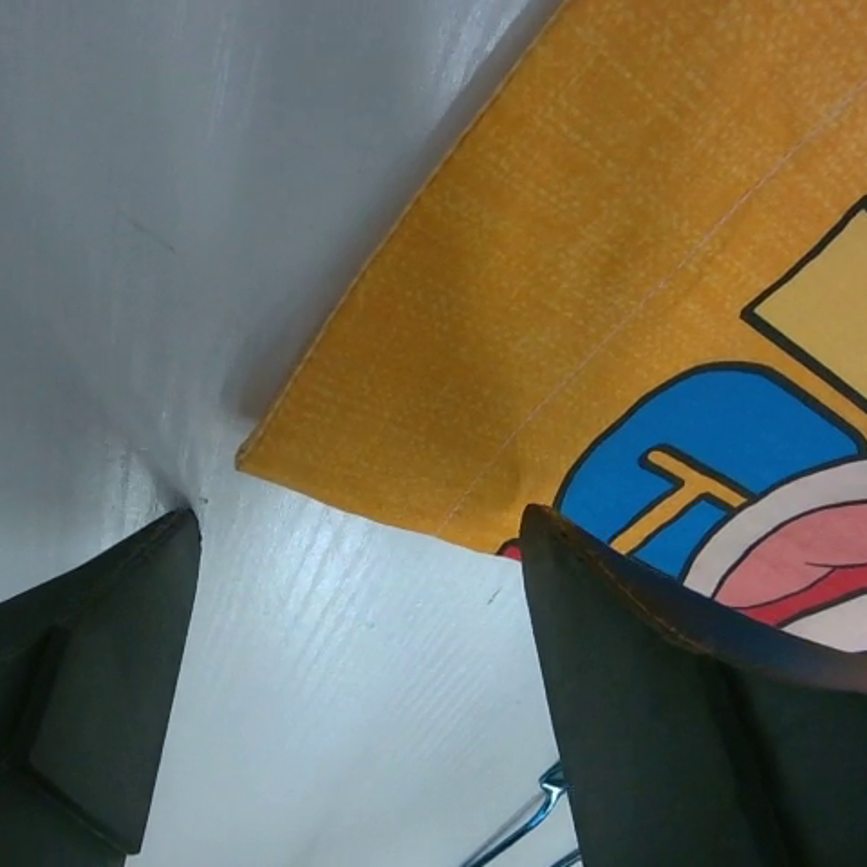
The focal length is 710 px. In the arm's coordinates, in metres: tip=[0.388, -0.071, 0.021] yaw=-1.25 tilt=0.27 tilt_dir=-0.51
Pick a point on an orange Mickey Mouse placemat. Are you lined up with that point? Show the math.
Orange Mickey Mouse placemat: pixel (638, 316)
Going straight down, the gripper lands at: (354, 517)
Offset right in the image ≈ 0.052 m
Offset up in the image ≈ 0.045 m
Image right, in the arm's axes = (cos(yaw), sin(yaw)) = (cos(-1.25), sin(-1.25)) = (0.315, -0.949)
Image up, in the arm's axes = (-sin(yaw), cos(yaw)) = (0.949, 0.315)
Move = offset right × image right + offset up × image up = 0.052 × (0.315, -0.949) + 0.045 × (0.949, 0.315) = (0.059, -0.035) m
Goal = tip + move = (0.388, -0.071) + (0.059, -0.035) = (0.447, -0.106) m
Length of the move = √(0.059² + (-0.035)²) = 0.069 m
Lined up (within 0.02 m)? 0.069 ≥ 0.02, so no
